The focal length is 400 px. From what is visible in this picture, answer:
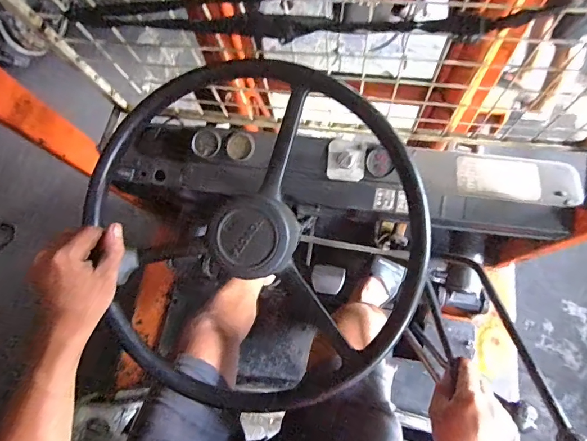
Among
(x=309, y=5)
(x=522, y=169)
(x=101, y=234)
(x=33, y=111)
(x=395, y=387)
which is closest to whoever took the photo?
(x=101, y=234)

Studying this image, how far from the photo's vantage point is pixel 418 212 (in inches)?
17.15

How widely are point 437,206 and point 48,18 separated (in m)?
0.679

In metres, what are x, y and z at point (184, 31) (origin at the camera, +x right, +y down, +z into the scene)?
(-0.148, -0.257, 0.538)

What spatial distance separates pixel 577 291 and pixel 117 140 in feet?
6.603

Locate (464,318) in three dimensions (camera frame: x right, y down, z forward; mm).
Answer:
(446, 256, 1033)

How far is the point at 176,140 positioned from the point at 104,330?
450 mm

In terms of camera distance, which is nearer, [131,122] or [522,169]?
[131,122]

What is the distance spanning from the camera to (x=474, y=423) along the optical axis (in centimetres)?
42.5

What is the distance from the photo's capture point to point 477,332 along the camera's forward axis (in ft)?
3.322

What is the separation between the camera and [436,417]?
0.460 metres

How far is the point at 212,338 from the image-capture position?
0.649m

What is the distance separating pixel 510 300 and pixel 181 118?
3.058 ft

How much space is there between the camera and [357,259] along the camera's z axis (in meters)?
0.953

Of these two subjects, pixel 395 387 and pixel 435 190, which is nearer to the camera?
pixel 435 190

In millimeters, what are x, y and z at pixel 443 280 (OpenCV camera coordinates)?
(385, 155, 1015)

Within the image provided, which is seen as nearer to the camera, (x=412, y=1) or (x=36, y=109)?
(x=412, y=1)

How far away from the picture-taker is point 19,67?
2.325 metres

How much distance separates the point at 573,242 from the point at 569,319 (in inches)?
45.34

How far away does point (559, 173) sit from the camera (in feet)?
2.340

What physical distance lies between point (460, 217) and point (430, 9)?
0.393 meters

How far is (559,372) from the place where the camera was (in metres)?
1.549

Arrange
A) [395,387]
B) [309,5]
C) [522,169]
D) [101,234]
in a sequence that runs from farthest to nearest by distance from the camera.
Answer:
[395,387] → [522,169] → [309,5] → [101,234]
